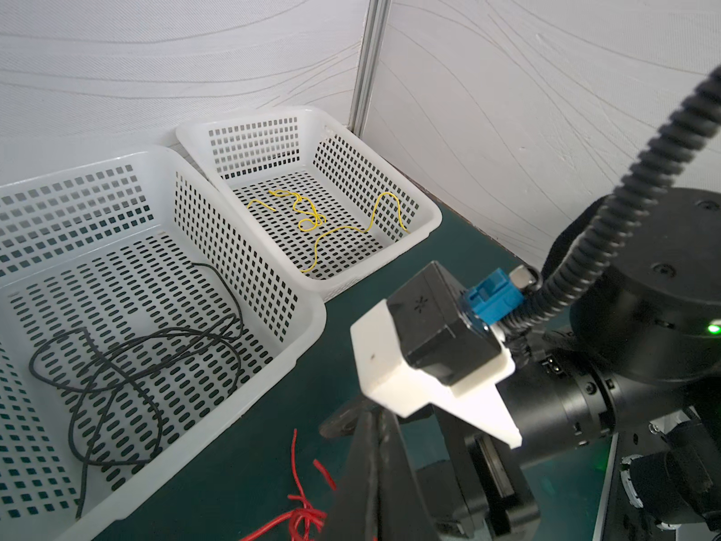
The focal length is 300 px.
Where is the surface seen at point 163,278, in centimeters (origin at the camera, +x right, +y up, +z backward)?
(-25.8, -1.0, -41.1)

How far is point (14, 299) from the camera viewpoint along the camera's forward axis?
1.183ft

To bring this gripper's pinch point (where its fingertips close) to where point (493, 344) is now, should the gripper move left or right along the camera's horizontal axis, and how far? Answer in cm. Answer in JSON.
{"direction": "right", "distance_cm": 4.0}

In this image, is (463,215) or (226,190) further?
(463,215)

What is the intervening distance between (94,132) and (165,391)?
33.0 cm

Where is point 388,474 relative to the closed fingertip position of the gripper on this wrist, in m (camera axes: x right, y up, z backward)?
(0.003, 0.004, 0.025)

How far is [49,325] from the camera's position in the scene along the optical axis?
0.351 metres

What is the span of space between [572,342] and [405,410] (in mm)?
121

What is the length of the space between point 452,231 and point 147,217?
1.689ft

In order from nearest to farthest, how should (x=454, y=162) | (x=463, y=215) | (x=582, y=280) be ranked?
(x=582, y=280)
(x=454, y=162)
(x=463, y=215)

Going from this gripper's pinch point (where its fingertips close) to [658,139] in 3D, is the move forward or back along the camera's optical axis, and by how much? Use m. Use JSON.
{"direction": "back", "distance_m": 0.033}

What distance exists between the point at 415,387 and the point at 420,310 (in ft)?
0.078

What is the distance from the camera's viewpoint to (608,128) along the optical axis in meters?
0.462

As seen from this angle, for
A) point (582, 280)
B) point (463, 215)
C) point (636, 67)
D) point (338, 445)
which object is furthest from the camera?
point (463, 215)

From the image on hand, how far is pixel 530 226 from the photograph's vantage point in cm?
61.5

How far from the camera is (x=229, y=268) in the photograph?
40.3 cm

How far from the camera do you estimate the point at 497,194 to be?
2.073 ft

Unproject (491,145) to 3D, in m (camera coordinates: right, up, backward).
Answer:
(0.267, 0.237, -0.594)

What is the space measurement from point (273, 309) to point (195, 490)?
0.172 m

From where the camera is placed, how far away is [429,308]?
0.099 metres

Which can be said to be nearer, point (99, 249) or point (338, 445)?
point (338, 445)

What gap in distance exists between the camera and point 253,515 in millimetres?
293

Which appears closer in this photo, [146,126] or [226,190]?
[226,190]

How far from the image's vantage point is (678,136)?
0.060 meters

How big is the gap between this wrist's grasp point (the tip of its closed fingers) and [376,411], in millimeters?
9

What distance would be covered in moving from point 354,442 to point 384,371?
0.075 ft

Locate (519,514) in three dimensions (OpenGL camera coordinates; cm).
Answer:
(6.7, -9.5, -12.7)
